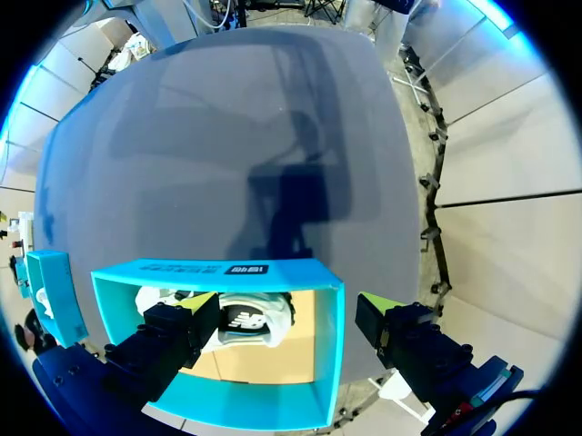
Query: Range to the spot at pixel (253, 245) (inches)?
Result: Close to 12.8 in.
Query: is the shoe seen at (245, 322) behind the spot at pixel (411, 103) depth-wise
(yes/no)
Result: no
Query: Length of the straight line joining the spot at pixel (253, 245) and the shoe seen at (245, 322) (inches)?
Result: roughly 5.2 in
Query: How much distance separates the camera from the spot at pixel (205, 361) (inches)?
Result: Roughly 12.1 in.
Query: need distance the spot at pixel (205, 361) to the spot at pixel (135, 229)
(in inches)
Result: Roughly 12.6 in.
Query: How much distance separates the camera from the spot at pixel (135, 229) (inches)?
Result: 12.3 in.
